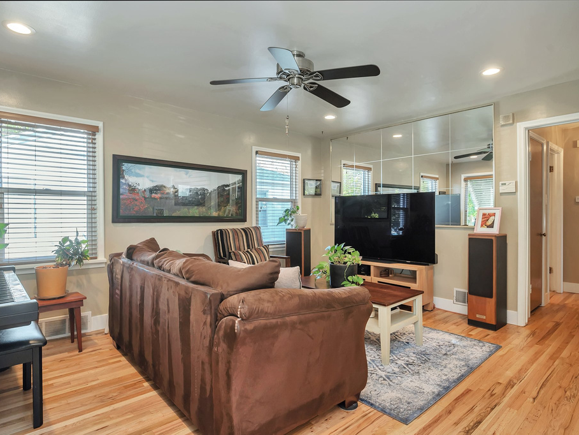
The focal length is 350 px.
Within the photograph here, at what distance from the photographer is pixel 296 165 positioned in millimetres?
5355

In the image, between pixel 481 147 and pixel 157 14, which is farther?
pixel 481 147

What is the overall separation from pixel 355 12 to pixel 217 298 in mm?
1856

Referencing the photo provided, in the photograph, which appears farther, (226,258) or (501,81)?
(226,258)

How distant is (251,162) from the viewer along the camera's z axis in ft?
15.6

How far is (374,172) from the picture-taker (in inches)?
193

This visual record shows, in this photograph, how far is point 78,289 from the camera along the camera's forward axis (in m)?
3.40

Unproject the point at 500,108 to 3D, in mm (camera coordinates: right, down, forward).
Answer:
(2278, -1170, 3704)

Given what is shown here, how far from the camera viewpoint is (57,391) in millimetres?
2285

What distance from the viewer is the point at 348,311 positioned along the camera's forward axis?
1850mm

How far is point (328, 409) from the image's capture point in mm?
1902

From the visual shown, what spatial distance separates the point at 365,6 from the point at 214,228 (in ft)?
10.2

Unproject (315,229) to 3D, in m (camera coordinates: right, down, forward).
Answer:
(0.42, 0.20, 5.61)

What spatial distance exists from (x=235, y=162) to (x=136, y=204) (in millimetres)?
1387

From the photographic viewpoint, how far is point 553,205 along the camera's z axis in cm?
468

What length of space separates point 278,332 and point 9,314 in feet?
4.16

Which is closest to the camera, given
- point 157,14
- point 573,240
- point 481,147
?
point 157,14

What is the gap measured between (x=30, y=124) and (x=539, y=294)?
575 cm

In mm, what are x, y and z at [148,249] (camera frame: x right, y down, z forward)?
(-1095, 244, 2681)

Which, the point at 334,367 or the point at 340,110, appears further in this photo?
the point at 340,110

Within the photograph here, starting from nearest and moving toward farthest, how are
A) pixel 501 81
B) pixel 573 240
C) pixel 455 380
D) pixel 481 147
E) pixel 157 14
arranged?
pixel 157 14
pixel 455 380
pixel 501 81
pixel 481 147
pixel 573 240

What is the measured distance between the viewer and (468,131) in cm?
394

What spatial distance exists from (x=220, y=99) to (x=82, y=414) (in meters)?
3.06
